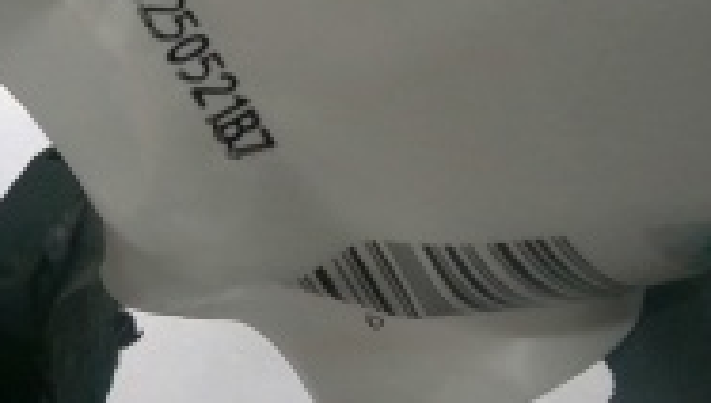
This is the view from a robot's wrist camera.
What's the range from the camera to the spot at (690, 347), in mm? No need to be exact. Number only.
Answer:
80
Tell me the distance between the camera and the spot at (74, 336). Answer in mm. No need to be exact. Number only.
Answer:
79
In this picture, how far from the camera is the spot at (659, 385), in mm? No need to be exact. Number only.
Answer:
86
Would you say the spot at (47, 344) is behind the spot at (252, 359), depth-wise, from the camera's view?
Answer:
No.
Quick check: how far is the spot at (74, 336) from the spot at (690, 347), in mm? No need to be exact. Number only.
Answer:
58
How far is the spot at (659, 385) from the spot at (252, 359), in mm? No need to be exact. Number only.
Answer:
134
